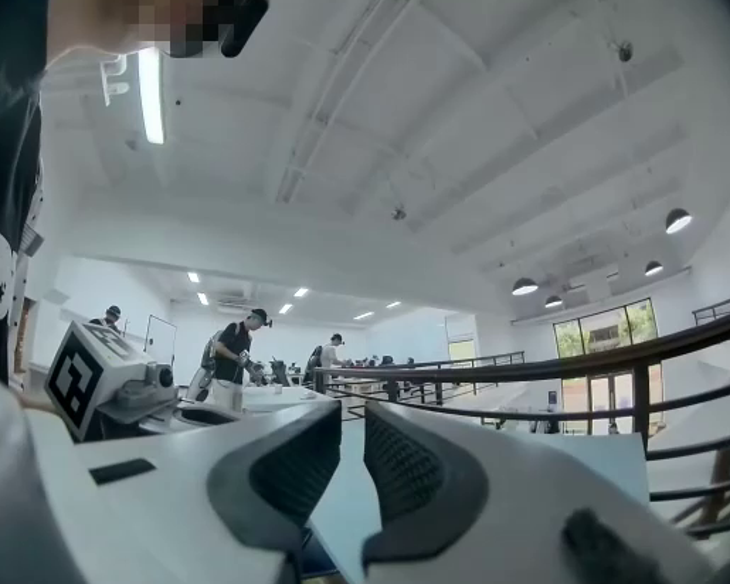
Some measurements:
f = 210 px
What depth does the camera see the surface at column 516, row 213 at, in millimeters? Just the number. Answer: 4044
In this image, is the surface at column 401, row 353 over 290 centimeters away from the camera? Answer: yes
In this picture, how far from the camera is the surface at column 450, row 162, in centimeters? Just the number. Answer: 302.6
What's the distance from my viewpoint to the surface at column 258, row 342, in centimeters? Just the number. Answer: 547.7
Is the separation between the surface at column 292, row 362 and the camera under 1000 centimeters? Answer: yes
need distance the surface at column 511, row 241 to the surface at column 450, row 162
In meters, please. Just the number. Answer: 2.938
